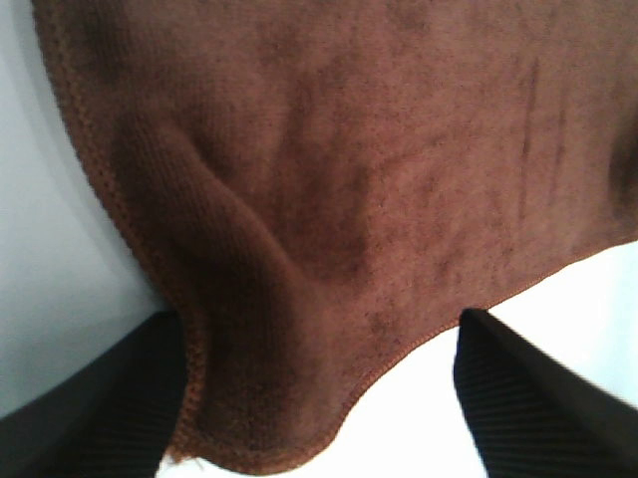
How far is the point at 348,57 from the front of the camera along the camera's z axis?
143 mm

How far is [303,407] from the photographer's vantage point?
137 mm

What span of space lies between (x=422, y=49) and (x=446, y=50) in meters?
0.013

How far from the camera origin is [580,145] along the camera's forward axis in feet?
0.811

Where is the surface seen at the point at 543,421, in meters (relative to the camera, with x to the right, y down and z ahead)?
(0.036, 0.033, 0.080)

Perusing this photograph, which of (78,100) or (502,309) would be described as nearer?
(78,100)

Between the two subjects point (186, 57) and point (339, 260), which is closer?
point (186, 57)

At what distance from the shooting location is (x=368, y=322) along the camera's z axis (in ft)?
0.553

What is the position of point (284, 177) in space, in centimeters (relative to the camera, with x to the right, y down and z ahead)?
(-0.9, -1.1, 13.6)

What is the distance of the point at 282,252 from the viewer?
0.136 metres

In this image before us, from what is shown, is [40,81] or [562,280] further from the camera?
[562,280]

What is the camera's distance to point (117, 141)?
0.107 meters

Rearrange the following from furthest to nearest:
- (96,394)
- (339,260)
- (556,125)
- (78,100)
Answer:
(556,125)
(339,260)
(78,100)
(96,394)

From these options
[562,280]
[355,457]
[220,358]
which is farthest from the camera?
[562,280]

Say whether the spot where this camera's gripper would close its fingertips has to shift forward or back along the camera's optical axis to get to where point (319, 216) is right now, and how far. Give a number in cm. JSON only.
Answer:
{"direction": "forward", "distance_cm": 2.6}

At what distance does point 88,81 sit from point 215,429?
0.295 feet

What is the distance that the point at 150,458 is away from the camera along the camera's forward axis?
9.9 cm

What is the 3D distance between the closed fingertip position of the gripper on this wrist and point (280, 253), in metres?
0.027

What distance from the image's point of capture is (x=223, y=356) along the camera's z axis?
127 mm

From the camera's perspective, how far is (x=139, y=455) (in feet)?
0.309

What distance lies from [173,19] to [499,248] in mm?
164

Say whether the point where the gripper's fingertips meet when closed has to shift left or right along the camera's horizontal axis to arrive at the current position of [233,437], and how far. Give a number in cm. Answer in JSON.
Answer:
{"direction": "left", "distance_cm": 2.2}

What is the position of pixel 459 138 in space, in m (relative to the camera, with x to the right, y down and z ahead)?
(0.053, -0.029, 0.183)

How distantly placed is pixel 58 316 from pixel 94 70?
53 millimetres

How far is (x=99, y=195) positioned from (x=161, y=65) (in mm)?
32

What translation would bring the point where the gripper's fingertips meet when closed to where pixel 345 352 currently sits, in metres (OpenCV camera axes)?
(0.009, 0.013, 0.042)
